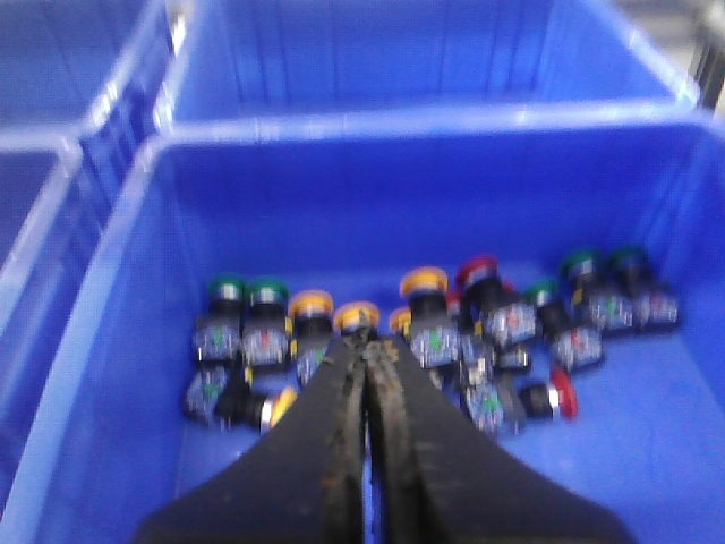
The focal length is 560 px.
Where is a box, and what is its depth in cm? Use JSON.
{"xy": [255, 57], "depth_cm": 66.2}
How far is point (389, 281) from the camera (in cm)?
50.5
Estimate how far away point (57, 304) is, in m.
0.331
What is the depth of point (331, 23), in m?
0.644
